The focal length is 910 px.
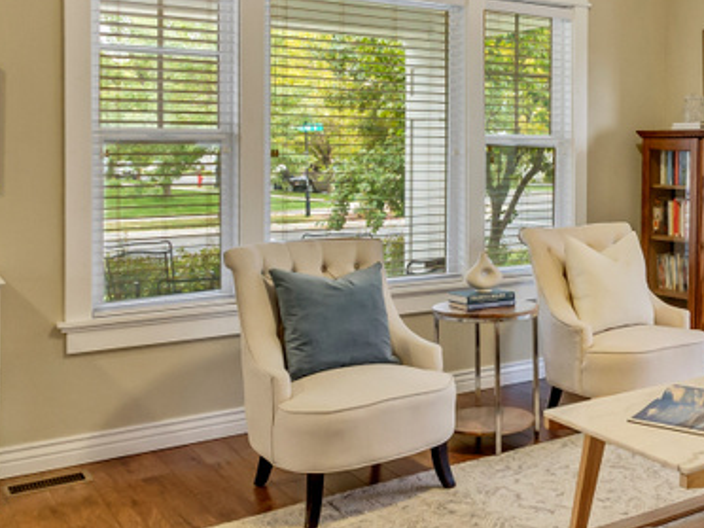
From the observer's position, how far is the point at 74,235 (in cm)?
388

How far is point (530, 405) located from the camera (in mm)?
4327

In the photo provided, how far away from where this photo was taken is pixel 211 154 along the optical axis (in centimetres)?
414

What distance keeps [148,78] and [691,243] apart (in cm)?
272

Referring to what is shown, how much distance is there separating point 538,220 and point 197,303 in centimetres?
179

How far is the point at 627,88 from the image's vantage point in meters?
4.96

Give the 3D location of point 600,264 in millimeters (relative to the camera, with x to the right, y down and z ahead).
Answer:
(1106, 5, 3966)

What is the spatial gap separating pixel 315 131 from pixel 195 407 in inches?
50.5

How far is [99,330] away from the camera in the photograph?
3.96m

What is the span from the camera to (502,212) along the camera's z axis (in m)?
4.74

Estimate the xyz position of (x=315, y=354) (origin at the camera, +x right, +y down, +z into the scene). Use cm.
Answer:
(-10, 31, 341)

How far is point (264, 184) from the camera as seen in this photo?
414 centimetres

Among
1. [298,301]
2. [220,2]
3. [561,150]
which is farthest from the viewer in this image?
[561,150]

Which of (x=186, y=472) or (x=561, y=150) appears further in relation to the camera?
(x=561, y=150)

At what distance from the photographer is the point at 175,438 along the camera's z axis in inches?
164

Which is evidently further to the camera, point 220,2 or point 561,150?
point 561,150

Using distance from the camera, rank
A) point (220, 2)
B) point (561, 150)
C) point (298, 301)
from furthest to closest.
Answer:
point (561, 150)
point (220, 2)
point (298, 301)

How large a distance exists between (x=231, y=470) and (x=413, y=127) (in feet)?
5.74

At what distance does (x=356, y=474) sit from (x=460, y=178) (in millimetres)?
1587

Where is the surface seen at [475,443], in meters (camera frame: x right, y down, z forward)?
(0.53, 0.74, 3.89)

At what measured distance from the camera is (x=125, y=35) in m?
3.93

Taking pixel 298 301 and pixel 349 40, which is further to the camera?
pixel 349 40

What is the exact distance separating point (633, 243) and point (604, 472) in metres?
1.24
